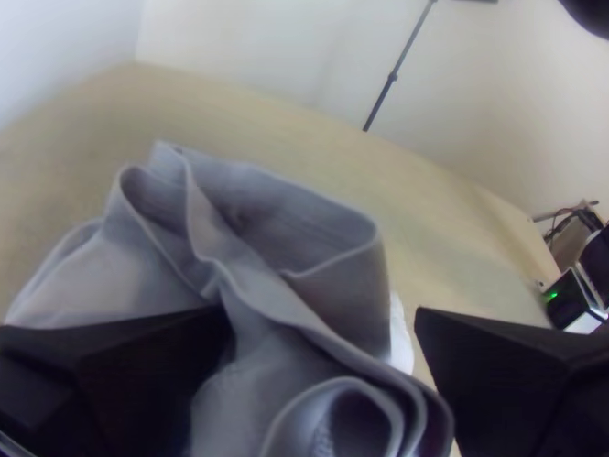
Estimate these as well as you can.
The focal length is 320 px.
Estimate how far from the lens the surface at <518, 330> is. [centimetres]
5.9 centimetres.
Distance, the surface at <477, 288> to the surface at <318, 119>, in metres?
0.304 metres.
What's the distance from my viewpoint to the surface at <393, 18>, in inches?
28.3 inches.
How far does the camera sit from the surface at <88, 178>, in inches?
8.3 inches.
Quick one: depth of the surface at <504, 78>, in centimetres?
80.6 centimetres.
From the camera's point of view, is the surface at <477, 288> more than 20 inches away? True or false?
False.
